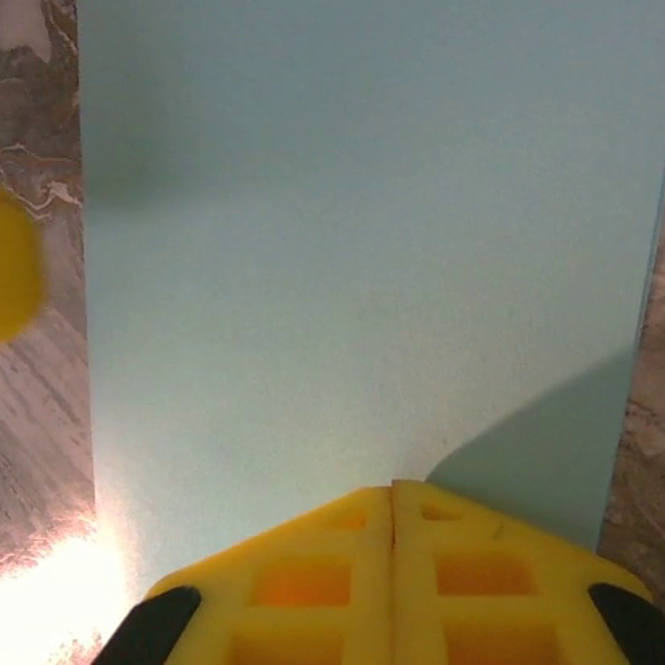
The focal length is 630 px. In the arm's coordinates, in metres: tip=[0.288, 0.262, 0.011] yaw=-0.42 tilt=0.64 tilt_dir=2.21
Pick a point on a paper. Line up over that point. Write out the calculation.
Paper: at (387, 182)
Going straight down, the gripper lands at: (401, 512)
Error right in the image ~ -0.001 m
Error up in the image ~ 0.049 m
Image right, in the arm's axes = (cos(yaw), sin(yaw)) = (cos(-0.42), sin(-0.42)) = (0.913, -0.408)
Image up, in the arm's axes = (-sin(yaw), cos(yaw)) = (0.408, 0.913)
Move = error right * image right + error up * image up = -0.001 * (0.913, -0.408) + 0.049 * (0.408, 0.913) = (0.019, 0.045) m
Target = tip + move = (0.288, 0.262) + (0.019, 0.045) = (0.307, 0.307) m
Length of the move = sqrt(0.019**2 + 0.045**2) = 0.049 m
Lined up before moving (within 0.02 m)? 0.049 >= 0.02, so no
